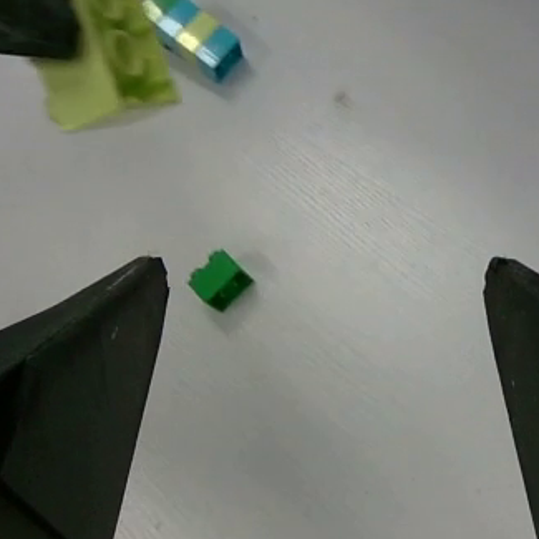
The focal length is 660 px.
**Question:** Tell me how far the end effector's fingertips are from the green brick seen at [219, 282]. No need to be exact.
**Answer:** 27cm.

